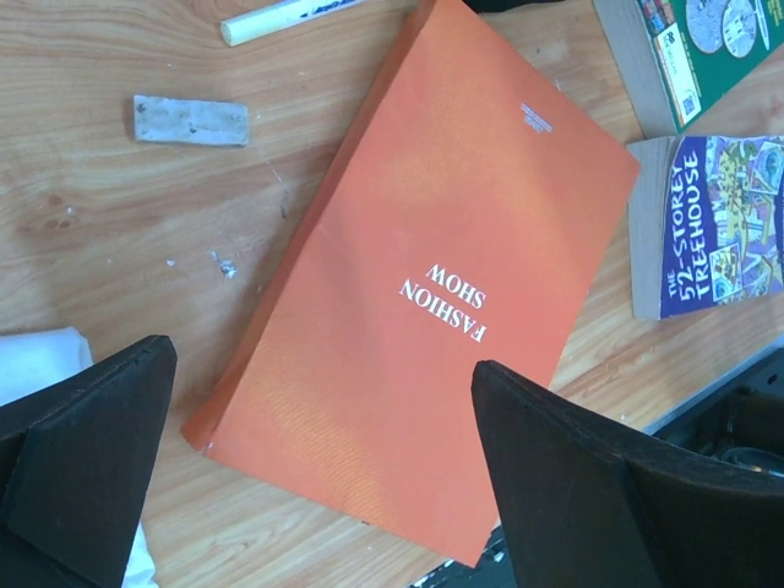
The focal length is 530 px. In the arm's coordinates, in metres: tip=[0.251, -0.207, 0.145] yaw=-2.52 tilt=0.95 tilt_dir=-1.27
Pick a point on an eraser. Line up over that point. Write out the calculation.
Eraser: at (190, 120)
Going straight down, the gripper lands at: (213, 336)
Gap right in the picture ≈ -0.017 m
Gap up in the picture ≈ 0.103 m
Picture right, in the arm's axes = (cos(yaw), sin(yaw)) = (cos(-2.52), sin(-2.52)) = (-0.813, -0.582)
Picture up, in the arm's axes = (-sin(yaw), cos(yaw)) = (0.582, -0.813)
Move = gap right · picture right + gap up · picture up = -0.017 · (-0.813, -0.582) + 0.103 · (0.582, -0.813) = (0.074, -0.074) m
Goal = tip + move = (0.251, -0.207) + (0.074, -0.074) = (0.325, -0.281) m
Length of the move = √(0.074² + (-0.074)²) = 0.105 m
Already lined up (within 0.02 m)? 0.105 ≥ 0.02, so no
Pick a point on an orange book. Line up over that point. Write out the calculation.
Orange book: at (428, 270)
Going straight down, the gripper lands at: (213, 336)
Gap right in the picture ≈ 0.108 m
Gap up in the picture ≈ 0.037 m
Picture right, in the arm's axes = (cos(yaw), sin(yaw)) = (cos(-2.52), sin(-2.52)) = (-0.813, -0.582)
Picture up, in the arm's axes = (-sin(yaw), cos(yaw)) = (0.582, -0.813)
Move = gap right · picture right + gap up · picture up = 0.108 · (-0.813, -0.582) + 0.037 · (0.582, -0.813) = (-0.066, -0.093) m
Goal = tip + move = (0.251, -0.207) + (-0.066, -0.093) = (0.185, -0.300) m
Length of the move = √((-0.066)² + (-0.093)²) = 0.114 m
Already lined up (within 0.02 m)? 0.114 ≥ 0.02, so no
